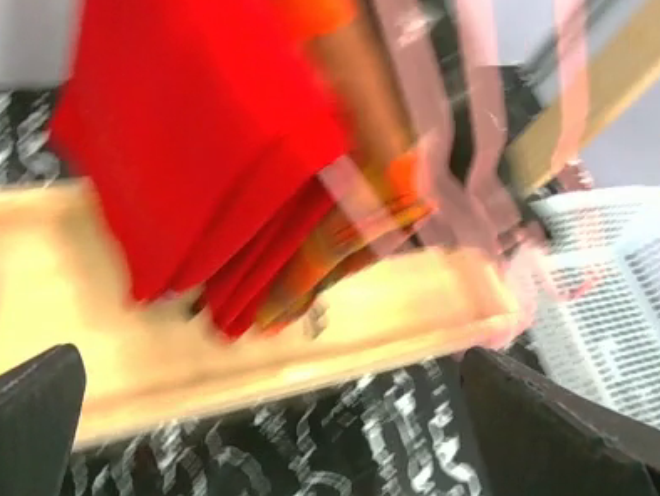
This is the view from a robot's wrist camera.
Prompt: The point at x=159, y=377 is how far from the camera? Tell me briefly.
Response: Roughly 0.593 m.

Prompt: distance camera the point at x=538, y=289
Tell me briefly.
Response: That's 0.736 m.

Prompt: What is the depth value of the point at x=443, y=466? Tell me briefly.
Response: Roughly 0.655 m from the viewpoint.

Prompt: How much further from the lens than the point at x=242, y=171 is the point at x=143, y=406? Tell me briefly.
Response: I'd say 0.199 m.

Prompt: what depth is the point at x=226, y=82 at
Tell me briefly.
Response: Around 0.340 m.

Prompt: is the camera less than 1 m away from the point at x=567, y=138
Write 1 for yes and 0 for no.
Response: 1

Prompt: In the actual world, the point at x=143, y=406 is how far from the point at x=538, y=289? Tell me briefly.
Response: Looks like 0.443 m.

